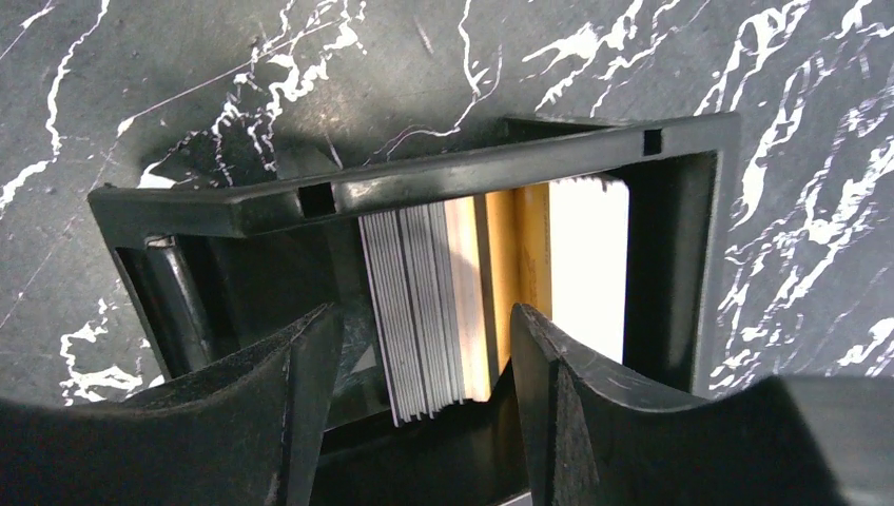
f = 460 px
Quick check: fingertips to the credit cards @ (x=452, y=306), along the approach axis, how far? 0.7 centimetres.
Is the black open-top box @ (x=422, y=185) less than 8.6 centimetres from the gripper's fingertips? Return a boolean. True
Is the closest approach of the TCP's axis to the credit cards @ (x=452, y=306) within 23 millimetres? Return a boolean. True
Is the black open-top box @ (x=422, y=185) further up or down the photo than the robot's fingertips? Up.
